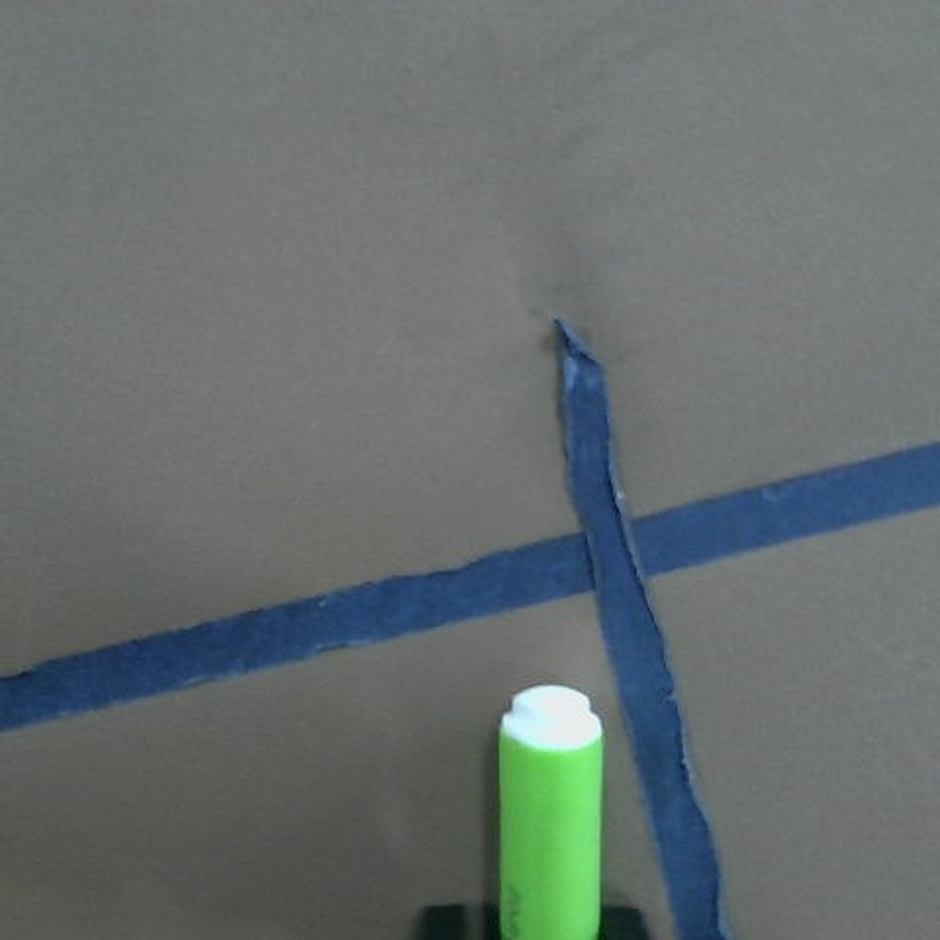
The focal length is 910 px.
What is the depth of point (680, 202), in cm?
14.6
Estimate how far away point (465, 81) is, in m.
0.145
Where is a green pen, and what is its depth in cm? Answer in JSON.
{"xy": [551, 729], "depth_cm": 13.8}
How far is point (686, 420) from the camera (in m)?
0.148
